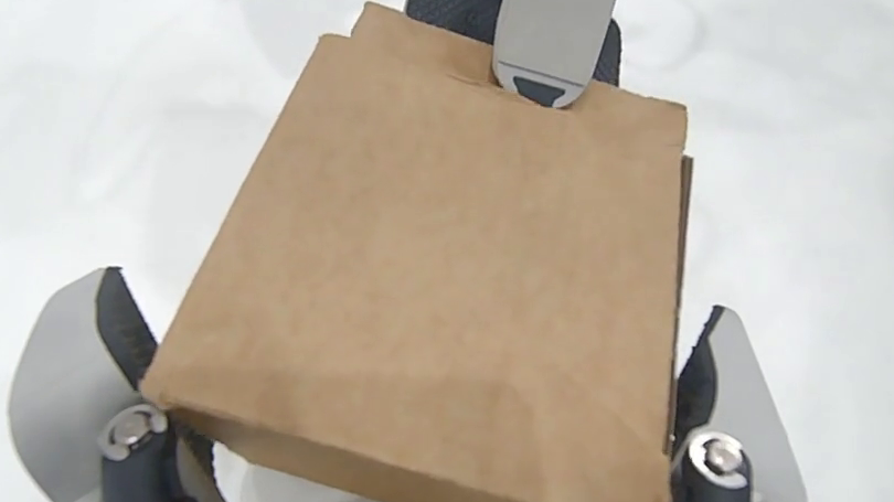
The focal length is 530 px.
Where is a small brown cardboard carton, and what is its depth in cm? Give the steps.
Location: (430, 306)
Opposite edges: (232, 206), (673, 352)
Span in pixels = √((673 − 232)² + (352 − 206)²) = 465 px
Physical span ≈ 7.9 cm
Depth = focal length × physical span / span in pixels = 530 × 7.9 / 465 = 9.0 cm
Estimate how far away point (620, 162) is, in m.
0.10
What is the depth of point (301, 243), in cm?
8.9
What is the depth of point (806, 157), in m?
0.23
